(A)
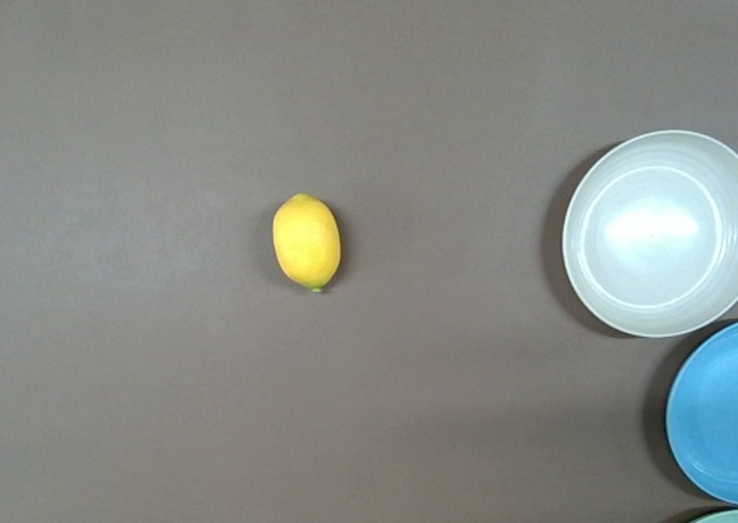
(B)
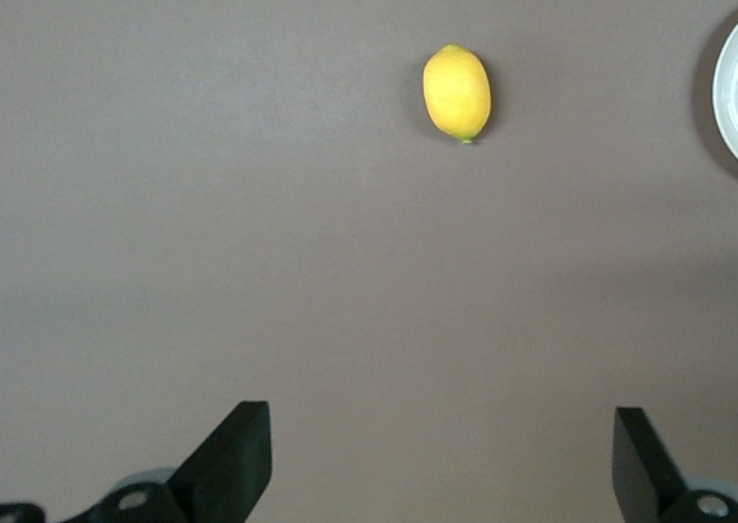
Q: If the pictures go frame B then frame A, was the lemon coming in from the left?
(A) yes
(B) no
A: B
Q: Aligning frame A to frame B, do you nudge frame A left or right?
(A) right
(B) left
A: A
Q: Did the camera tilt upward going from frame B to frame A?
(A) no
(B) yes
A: B
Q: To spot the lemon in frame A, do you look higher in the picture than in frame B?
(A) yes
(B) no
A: B
